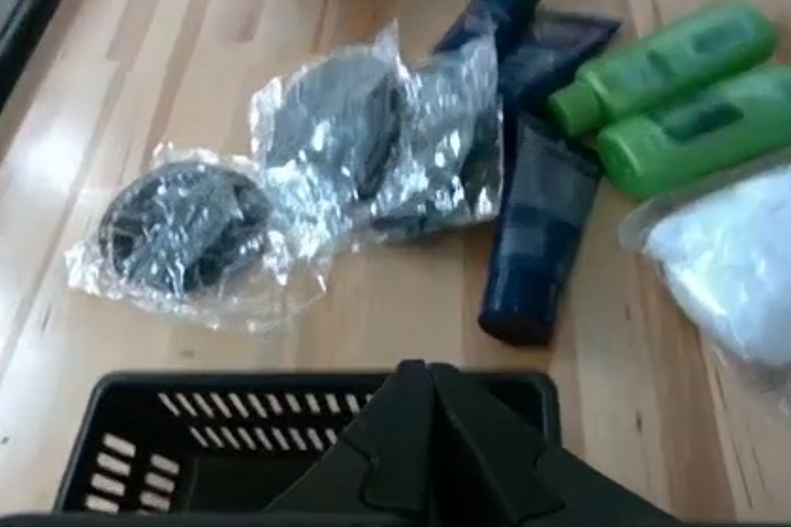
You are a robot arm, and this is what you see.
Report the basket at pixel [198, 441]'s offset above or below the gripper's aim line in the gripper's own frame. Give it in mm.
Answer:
down 79 mm
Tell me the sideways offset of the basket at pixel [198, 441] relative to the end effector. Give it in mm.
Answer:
left 78 mm
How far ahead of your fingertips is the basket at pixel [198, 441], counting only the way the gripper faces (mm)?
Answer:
107 mm
